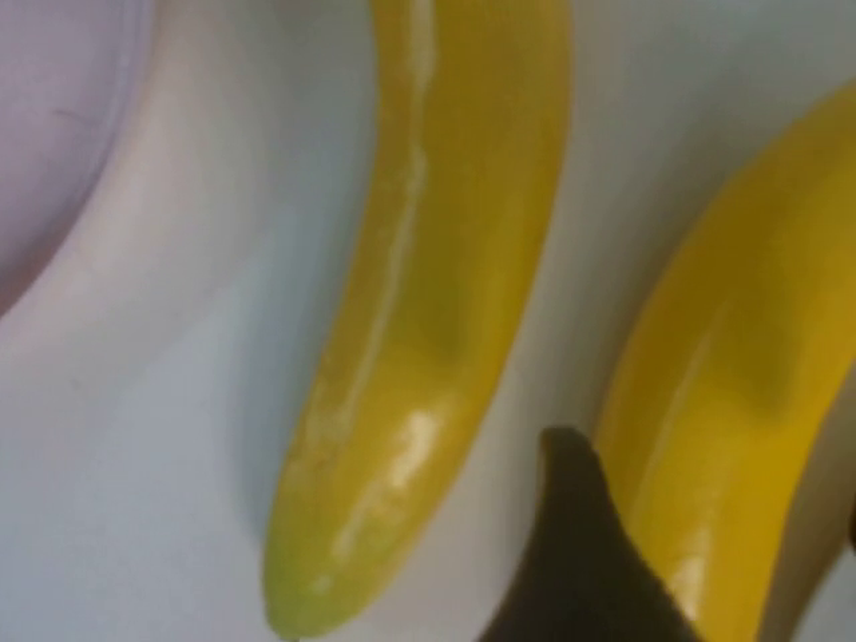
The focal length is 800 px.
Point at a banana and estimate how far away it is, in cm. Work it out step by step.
Pixel: (474, 72)
Endpoints: (341, 302), (514, 336)
Span in pixels = sqrt((514 - 341)^2 + (336 - 302)^2) = 176 px
Actual span ≈ 3.7 cm
Depth = focal length * actual span / span in pixels = 800 * 3.7 / 176 = 16.8 cm
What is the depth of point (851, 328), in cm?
15.3
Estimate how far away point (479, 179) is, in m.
0.156
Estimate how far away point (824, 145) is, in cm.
15.4
